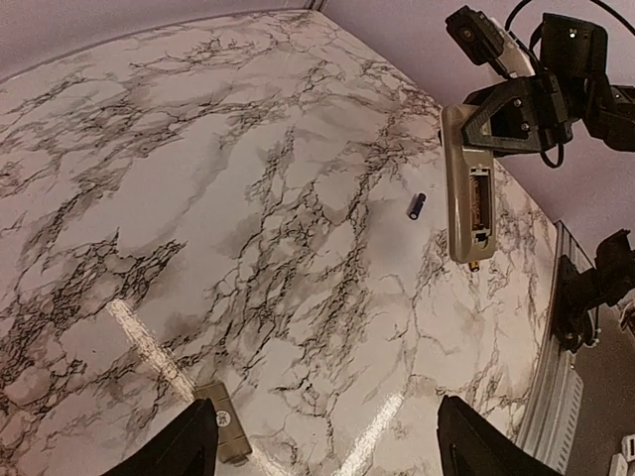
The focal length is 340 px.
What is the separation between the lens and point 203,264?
0.253 m

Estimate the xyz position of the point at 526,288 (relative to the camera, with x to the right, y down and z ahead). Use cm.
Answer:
(29.2, 6.2, 42.0)

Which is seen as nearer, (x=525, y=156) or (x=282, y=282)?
(x=282, y=282)

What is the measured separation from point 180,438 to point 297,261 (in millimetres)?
225

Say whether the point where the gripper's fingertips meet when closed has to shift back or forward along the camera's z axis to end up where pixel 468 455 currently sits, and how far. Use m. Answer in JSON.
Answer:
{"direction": "back", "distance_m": 0.027}

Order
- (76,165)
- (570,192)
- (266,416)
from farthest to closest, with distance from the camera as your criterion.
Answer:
(570,192) > (76,165) > (266,416)

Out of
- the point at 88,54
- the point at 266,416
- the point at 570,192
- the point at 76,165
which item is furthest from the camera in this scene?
the point at 570,192

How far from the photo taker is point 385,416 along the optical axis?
25.0 centimetres

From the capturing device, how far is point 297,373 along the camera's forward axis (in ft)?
0.790

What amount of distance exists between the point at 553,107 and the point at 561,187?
45.5 centimetres

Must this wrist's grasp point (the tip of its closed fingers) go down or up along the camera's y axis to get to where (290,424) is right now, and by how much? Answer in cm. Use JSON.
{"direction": "down", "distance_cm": 7.7}

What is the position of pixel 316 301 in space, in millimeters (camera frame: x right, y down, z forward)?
(-6, 47, 277)

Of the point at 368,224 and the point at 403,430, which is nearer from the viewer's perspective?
the point at 403,430

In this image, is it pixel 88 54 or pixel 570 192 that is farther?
pixel 570 192

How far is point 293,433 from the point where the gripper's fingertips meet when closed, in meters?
0.150

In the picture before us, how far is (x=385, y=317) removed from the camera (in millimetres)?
298

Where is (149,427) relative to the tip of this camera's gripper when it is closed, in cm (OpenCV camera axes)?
(-11.6, 6.8, 8.5)

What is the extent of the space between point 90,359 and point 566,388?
0.547 meters

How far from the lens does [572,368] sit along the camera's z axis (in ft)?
1.263

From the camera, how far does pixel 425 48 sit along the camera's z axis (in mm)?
573

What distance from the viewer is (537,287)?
0.434 meters

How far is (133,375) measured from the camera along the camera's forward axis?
191mm

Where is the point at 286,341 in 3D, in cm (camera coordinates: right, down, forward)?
(-2.9, 7.4, 25.0)

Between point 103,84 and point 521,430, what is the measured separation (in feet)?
2.023

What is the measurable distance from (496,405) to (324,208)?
280mm

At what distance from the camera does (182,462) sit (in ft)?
0.212

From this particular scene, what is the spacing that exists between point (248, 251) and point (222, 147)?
119 mm
